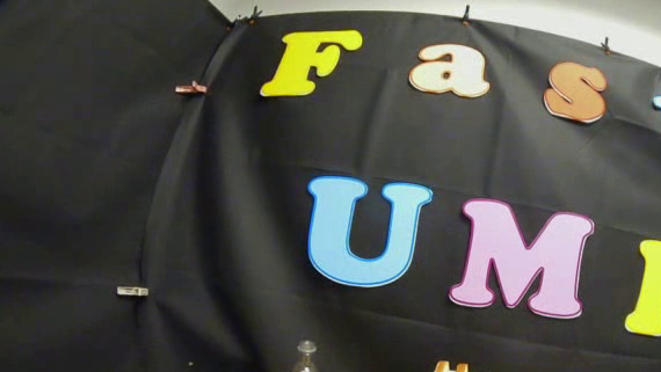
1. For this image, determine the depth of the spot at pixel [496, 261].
0.830 m
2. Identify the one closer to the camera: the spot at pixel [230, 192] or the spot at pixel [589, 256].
The spot at pixel [589, 256]
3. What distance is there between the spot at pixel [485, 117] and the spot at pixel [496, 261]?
0.461 m
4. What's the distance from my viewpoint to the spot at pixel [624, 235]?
0.735 m
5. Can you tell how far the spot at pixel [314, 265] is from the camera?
0.969 m
